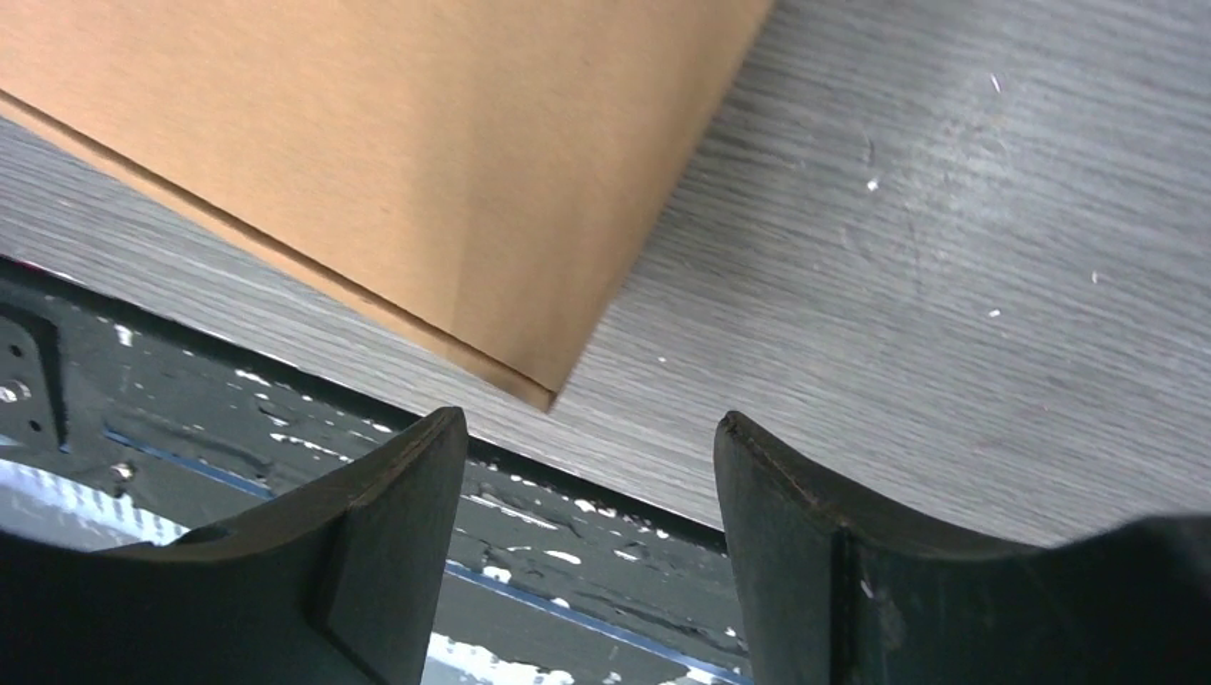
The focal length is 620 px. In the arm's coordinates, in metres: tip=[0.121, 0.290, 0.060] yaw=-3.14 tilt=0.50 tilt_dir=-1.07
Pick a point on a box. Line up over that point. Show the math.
Box: pixel (430, 149)
Going straight down, the gripper lands at: (630, 338)
Offset right in the picture ≈ -0.027 m
Offset up in the picture ≈ 0.064 m
Picture right, in the arm's axes = (cos(yaw), sin(yaw)) = (cos(-3.14), sin(-3.14)) = (-1.000, -0.002)
Picture up, in the arm's axes = (-sin(yaw), cos(yaw)) = (0.002, -1.000)
Move = offset right * picture right + offset up * picture up = -0.027 * (-1.000, -0.002) + 0.064 * (0.002, -1.000) = (0.027, -0.064) m
New position = tip + move = (0.121, 0.290) + (0.027, -0.064) = (0.148, 0.226) m
Length of the move = sqrt(0.027^2 + (-0.064)^2) = 0.069 m
Lined up to begin with (within 0.02 m)? 0.069 >= 0.02, so no
